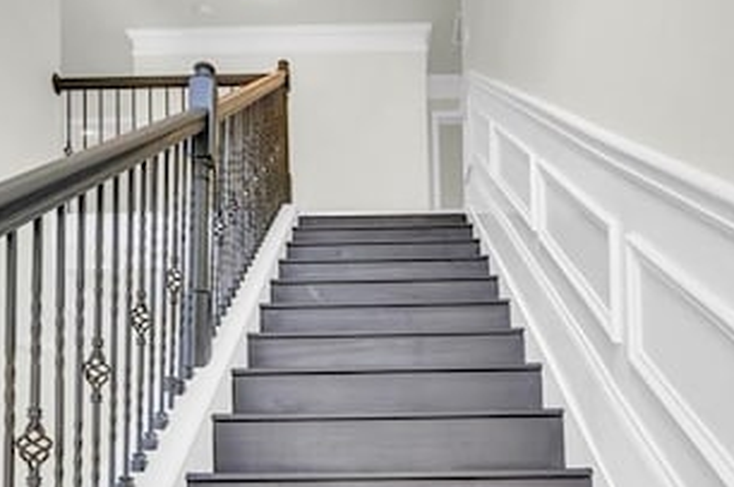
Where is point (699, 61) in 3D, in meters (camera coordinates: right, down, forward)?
(0.48, -0.26, 1.36)

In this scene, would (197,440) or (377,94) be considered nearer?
(197,440)

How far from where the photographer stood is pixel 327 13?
22.7ft

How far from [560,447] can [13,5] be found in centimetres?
379

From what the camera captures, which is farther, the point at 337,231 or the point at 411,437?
the point at 337,231

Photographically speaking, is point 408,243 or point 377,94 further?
point 377,94

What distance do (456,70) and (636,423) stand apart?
6632 mm

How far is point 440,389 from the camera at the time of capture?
2.45 meters

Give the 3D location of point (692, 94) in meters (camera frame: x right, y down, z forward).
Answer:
(0.48, -0.22, 1.38)

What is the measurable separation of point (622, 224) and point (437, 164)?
22.0 ft

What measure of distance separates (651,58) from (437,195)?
6.76m

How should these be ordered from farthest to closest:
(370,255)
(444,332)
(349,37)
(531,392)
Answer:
(349,37) → (370,255) → (444,332) → (531,392)

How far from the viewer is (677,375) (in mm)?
1400

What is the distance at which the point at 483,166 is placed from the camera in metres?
3.97

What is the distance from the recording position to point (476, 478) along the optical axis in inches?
73.4

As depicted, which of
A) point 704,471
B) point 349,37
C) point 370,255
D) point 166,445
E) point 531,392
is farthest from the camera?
point 349,37

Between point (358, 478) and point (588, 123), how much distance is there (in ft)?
2.95

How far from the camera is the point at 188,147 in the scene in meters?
2.69

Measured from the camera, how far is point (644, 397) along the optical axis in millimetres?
1574

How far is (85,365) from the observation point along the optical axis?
1.70 meters

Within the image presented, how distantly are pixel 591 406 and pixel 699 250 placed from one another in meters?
0.71

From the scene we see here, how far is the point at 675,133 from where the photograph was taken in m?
1.45

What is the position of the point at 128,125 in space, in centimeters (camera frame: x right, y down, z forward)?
(-179, -87, 713)
